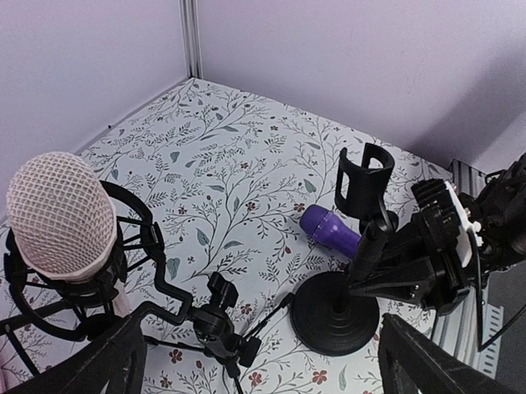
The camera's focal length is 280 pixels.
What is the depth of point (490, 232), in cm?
20.0
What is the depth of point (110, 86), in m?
0.54
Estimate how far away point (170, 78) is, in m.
0.70
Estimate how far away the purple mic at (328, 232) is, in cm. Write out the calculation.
Physical size ≈ 4.3 cm
Edge pixels: (323, 245), (337, 216)
Size in pixels = √((337 − 323)² + (245 − 216)²) = 32 px
Depth = focal length × physical size / size in pixels = 280 × 4.3 / 32 = 37.6 cm
